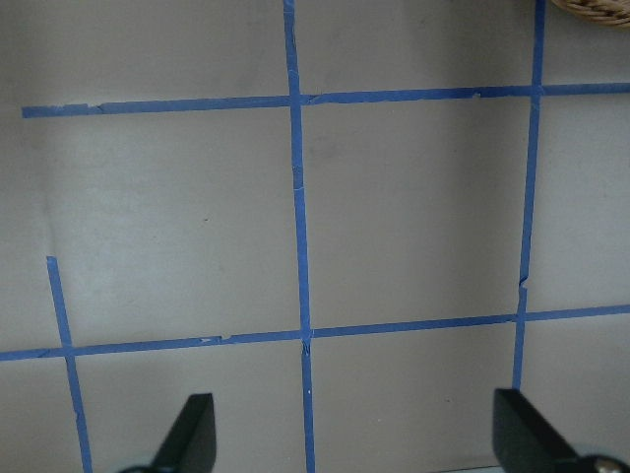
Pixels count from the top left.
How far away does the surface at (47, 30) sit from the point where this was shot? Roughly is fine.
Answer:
397 millimeters
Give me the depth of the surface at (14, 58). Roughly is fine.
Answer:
400 millimeters
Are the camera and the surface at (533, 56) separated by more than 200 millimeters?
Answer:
yep
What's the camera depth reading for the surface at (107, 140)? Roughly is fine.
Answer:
423 millimeters
